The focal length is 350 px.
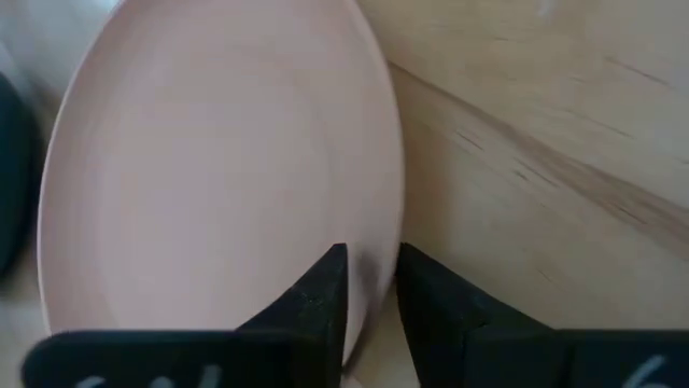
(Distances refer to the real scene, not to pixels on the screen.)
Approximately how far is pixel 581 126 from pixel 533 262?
0.124 ft

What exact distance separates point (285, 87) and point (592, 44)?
98mm

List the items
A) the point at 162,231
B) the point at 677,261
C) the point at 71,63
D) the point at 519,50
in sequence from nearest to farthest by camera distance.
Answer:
the point at 677,261, the point at 519,50, the point at 162,231, the point at 71,63

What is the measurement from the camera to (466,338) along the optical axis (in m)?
0.062

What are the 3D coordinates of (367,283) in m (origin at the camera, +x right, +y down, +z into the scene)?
(0.008, 0.026, 0.106)

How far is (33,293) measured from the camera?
231 mm

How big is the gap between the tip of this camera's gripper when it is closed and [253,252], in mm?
52

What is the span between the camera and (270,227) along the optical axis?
0.133 m

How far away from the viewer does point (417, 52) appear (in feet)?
0.380

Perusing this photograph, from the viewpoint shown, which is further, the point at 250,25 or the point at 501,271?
the point at 250,25

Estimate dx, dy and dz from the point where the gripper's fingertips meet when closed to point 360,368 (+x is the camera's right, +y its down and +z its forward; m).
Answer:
(-0.005, 0.037, 0.004)

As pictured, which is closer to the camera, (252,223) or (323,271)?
(323,271)

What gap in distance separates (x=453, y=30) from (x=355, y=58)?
32 mm

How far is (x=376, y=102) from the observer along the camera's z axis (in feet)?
0.366

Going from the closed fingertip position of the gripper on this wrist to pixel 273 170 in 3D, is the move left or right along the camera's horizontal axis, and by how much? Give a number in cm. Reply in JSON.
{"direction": "left", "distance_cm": 3.7}

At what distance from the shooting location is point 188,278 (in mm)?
153

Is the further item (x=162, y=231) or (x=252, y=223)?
(x=162, y=231)

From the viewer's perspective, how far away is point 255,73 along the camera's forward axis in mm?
143

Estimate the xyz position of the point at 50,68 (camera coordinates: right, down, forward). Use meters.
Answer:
(-0.219, -0.096, 0.261)

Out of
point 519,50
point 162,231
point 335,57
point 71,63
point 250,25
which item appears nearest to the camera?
point 519,50

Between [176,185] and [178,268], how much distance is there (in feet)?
0.125

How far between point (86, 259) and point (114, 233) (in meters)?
0.020

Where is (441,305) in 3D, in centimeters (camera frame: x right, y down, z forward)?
(2.0, 2.2, 7.1)

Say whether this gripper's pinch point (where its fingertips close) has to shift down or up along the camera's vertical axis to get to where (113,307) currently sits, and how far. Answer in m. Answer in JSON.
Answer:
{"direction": "down", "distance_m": 0.037}

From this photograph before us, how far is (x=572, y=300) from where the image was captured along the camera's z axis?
8.8cm

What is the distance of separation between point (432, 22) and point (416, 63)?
0.014m

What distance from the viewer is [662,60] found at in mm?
84
